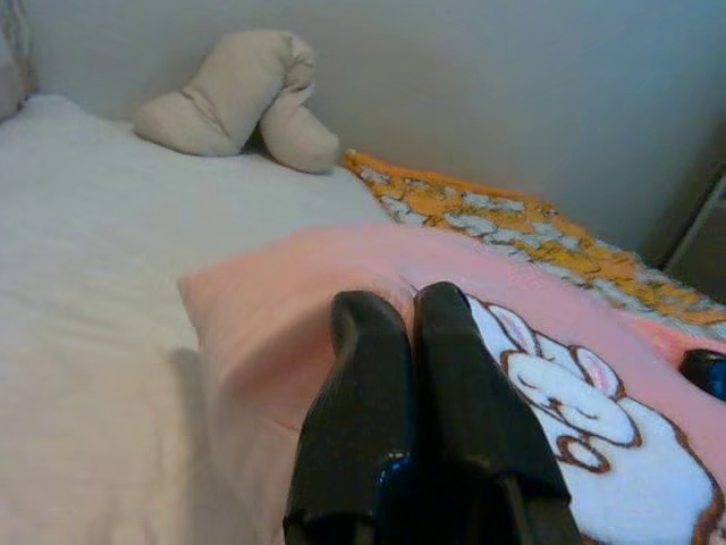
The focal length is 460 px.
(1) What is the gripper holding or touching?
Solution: Apparently a pink pillow
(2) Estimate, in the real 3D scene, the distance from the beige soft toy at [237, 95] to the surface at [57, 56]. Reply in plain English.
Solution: The segment joining the beige soft toy at [237, 95] and the surface at [57, 56] has a length of 42.2 centimetres.
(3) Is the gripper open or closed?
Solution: The gripper looks closed or nearly closed, with its two fingers close together.
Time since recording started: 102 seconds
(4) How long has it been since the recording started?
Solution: It has been 102 seconds since the recording started.
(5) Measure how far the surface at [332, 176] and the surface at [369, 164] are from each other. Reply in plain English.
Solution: Between the surface at [332, 176] and the surface at [369, 164], the distance is 17.1 centimetres.
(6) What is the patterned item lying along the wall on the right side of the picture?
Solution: It looks like an orange and white patterned cloth or blanket.
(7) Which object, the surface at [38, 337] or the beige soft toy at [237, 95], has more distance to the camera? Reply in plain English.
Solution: Between the surface at [38, 337] and the beige soft toy at [237, 95], the more distant from the lens is the beige soft toy at [237, 95].
